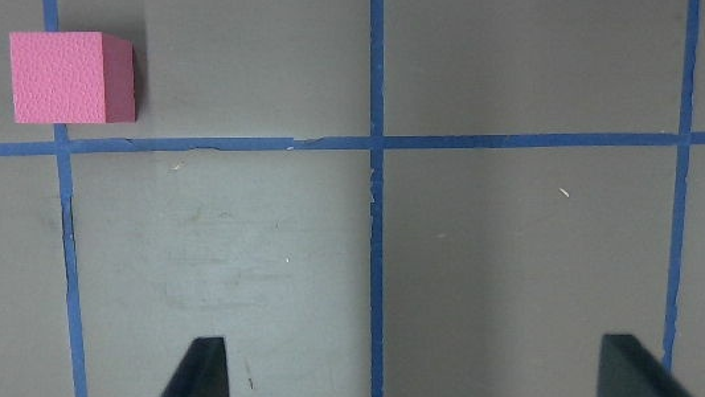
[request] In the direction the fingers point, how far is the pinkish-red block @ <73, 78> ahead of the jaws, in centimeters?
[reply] Around 26.0 cm forward.
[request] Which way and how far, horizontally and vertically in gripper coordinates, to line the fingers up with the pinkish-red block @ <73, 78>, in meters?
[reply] Shift 0.211 m to the left and 0.063 m up.
